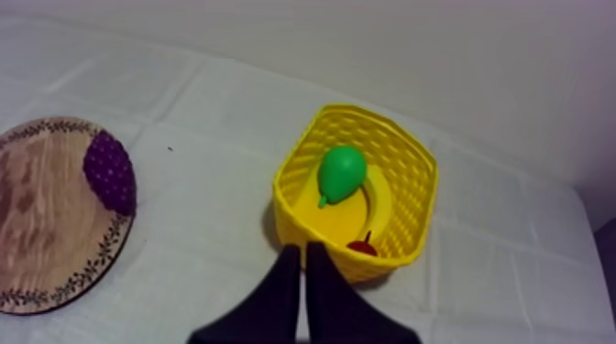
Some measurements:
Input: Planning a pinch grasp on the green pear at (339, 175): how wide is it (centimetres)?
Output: 6.4 cm
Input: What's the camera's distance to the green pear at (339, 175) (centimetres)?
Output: 46.7 cm
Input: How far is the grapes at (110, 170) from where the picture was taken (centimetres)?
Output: 36.4 cm
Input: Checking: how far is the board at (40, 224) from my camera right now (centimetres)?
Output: 34.5 cm
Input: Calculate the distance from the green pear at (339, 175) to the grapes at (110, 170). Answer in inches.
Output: 11.3 in
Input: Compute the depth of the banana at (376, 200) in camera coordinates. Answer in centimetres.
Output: 48.1 cm
